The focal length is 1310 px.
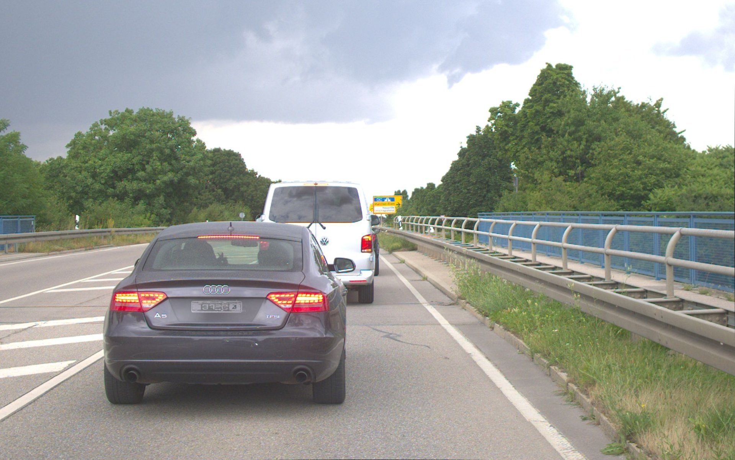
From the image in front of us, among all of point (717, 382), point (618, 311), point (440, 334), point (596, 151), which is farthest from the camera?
point (596, 151)

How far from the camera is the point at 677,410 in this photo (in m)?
8.19

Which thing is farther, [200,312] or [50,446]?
[200,312]

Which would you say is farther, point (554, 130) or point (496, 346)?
point (554, 130)

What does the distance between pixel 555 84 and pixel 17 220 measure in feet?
74.3

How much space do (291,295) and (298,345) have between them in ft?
1.16

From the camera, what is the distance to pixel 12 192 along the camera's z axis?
46.7 metres

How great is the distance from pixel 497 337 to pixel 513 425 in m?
6.27

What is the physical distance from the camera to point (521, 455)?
320 inches

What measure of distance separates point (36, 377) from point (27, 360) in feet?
4.43

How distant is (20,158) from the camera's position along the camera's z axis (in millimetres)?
47533

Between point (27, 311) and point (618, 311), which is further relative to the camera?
point (27, 311)

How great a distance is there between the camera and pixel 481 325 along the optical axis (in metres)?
17.2

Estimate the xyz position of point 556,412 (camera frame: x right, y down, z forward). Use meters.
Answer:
(1.42, 1.38, 9.72)

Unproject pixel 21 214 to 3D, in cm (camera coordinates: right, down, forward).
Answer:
(-1197, -39, 4566)

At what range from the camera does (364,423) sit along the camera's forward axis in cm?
923

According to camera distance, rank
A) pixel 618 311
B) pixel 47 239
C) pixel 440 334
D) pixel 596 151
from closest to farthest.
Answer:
pixel 618 311
pixel 440 334
pixel 47 239
pixel 596 151

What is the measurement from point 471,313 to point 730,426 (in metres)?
11.8

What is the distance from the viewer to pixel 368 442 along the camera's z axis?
858cm

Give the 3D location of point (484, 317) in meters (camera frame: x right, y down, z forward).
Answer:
(1.67, 1.28, 18.40)

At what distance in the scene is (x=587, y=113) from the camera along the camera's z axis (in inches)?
2040

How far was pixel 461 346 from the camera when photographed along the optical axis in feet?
47.6

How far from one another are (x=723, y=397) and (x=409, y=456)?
211 cm
